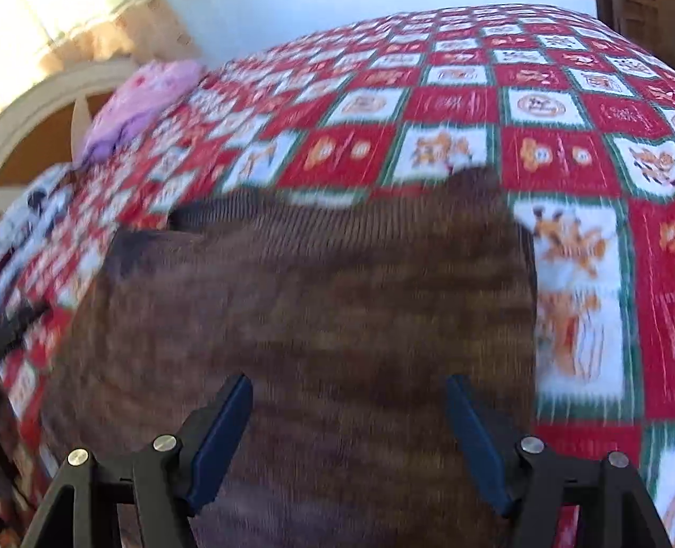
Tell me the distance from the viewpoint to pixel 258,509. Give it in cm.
Roughly 11.6 cm.
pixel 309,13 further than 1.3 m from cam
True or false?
True.
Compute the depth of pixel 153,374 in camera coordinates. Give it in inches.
Roughly 7.1 in.
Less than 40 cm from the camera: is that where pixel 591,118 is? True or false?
True.
